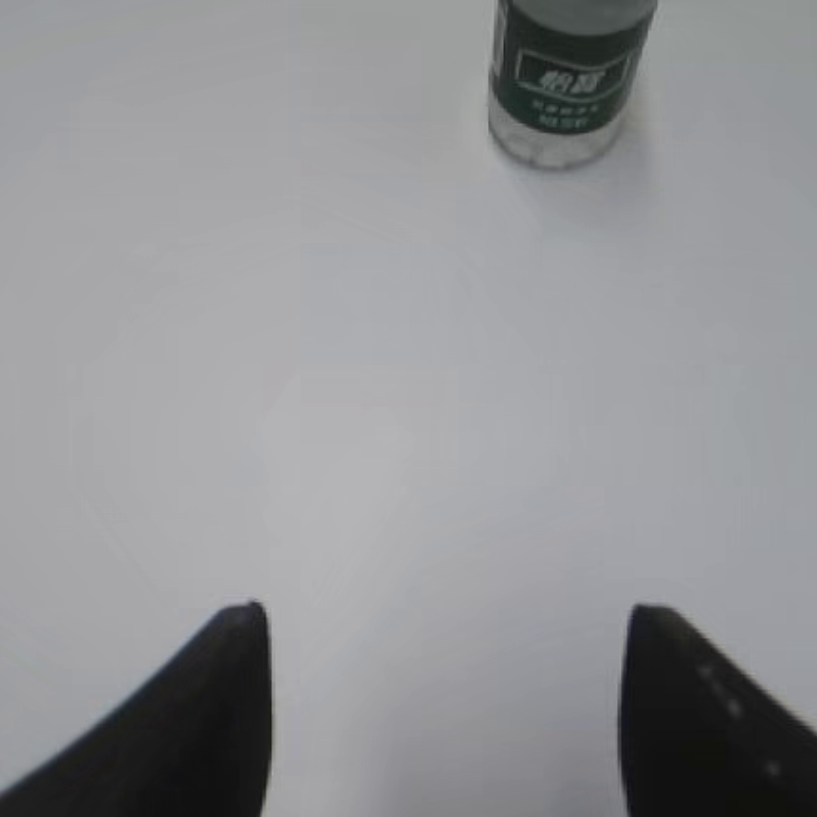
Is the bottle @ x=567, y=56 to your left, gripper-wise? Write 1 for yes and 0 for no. 0
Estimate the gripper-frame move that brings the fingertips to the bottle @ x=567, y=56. 0.048 m to the right / 0.077 m up / 0.262 m forward
